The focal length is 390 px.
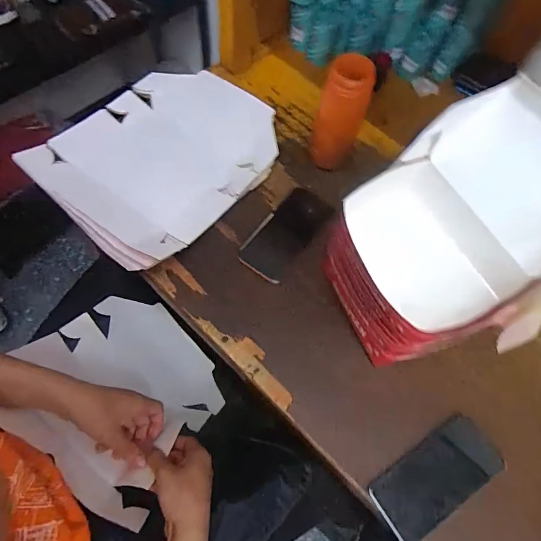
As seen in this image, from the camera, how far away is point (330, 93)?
54.5 cm

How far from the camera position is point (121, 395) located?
1.713 ft

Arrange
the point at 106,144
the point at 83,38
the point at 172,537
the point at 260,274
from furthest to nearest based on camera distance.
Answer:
the point at 83,38
the point at 106,144
the point at 260,274
the point at 172,537

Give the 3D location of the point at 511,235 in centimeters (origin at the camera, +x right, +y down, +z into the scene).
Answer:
(24.1, -3.5, 39.6)

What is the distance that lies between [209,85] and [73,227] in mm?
947

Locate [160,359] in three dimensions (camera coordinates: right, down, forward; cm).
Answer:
(-20.3, 16.6, 71.7)

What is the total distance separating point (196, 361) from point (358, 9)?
29.27 inches

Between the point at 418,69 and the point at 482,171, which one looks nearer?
the point at 482,171

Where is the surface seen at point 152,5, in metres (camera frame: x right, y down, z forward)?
(-0.356, -0.797, 1.180)

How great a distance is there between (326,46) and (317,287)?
20.78 inches

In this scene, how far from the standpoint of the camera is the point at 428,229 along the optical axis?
1.495 ft

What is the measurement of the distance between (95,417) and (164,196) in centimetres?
33.1

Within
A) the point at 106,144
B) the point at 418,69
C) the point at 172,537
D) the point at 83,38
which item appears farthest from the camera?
the point at 83,38

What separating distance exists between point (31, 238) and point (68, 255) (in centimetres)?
13.2

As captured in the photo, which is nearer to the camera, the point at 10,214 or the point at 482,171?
the point at 482,171

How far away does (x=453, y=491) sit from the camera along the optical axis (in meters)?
0.442

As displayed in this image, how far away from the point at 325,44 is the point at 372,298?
594 mm

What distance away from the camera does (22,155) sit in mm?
599

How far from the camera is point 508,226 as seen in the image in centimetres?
39.9

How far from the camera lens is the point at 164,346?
0.730 metres

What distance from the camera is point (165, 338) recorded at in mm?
736

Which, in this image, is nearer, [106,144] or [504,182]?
[504,182]

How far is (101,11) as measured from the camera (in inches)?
45.36
